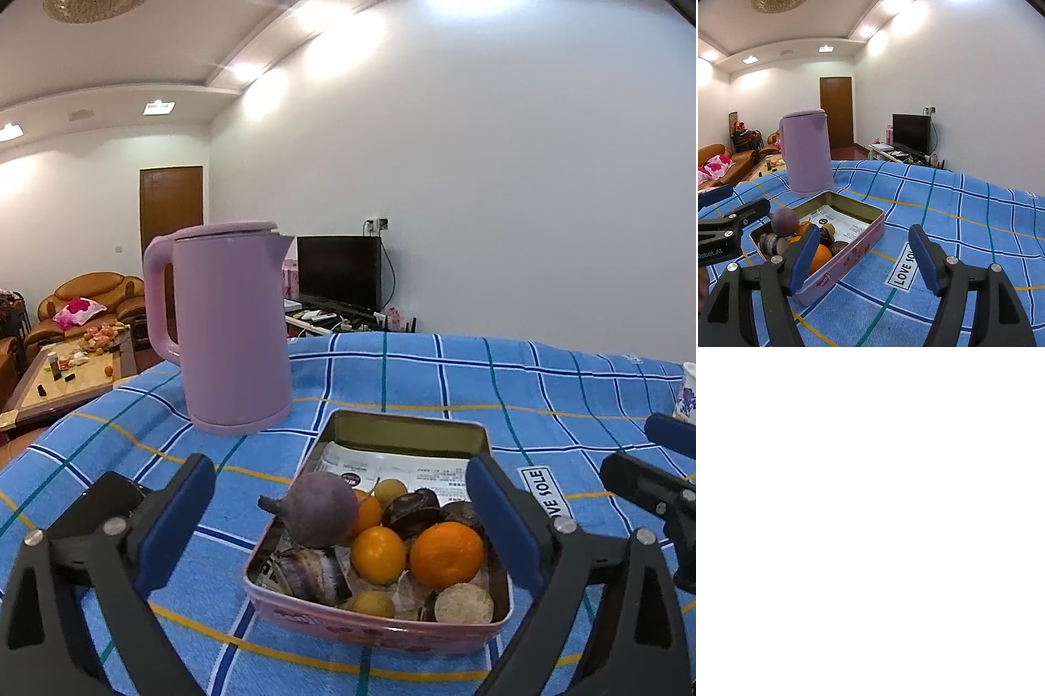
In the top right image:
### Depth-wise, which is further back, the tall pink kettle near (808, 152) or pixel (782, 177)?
pixel (782, 177)

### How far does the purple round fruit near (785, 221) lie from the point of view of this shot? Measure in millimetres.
221mm

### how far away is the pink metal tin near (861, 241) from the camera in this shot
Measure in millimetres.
225mm

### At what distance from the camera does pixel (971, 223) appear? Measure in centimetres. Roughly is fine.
29cm

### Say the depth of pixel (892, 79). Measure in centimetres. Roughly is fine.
238cm

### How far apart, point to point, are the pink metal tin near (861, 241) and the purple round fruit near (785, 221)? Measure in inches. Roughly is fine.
5in

